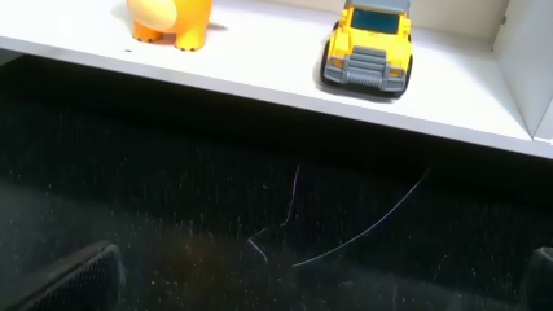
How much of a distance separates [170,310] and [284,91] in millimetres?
162

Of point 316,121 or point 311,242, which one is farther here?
point 316,121

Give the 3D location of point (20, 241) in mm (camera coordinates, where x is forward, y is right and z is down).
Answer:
(295, -174, 59)

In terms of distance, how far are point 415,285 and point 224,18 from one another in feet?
0.957

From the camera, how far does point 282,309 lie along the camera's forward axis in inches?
10.50

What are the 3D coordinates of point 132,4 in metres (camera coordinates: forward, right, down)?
(0.324, -0.110, -0.116)

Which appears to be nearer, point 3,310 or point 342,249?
point 3,310

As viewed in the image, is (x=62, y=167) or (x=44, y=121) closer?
(x=62, y=167)

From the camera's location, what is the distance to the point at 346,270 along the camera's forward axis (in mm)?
295

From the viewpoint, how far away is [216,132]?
418mm

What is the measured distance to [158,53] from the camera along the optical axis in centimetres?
33.6

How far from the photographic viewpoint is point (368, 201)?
35.4 cm

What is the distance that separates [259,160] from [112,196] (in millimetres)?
129

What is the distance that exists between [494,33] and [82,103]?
0.432m

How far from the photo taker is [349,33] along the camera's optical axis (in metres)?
0.284

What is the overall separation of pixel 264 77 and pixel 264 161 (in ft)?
0.317

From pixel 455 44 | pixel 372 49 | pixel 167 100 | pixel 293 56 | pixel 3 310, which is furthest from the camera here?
pixel 167 100

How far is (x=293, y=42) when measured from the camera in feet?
1.231

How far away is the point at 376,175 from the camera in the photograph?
38.2cm

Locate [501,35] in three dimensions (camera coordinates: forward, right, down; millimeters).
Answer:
(384, 215, -114)

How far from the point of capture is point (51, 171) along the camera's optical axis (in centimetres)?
35.6

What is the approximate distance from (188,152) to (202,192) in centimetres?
5.8

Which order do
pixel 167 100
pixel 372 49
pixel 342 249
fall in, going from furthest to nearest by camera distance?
pixel 167 100 → pixel 342 249 → pixel 372 49
